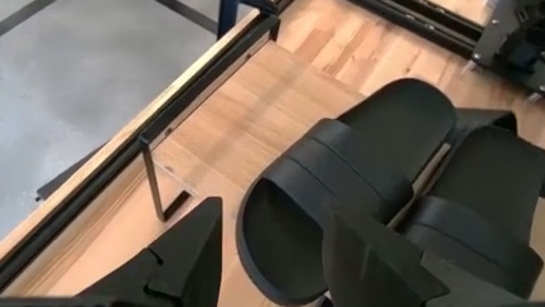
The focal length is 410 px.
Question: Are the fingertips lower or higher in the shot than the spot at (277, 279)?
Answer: In the shot, the fingertips appear higher than the spot at (277, 279).

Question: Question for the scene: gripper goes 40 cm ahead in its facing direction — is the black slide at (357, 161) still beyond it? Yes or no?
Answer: no

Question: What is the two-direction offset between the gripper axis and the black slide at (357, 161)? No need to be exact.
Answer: It's 8 cm right and 6 cm down in the gripper's frame.

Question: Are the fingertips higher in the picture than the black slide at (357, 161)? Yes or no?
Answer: No.

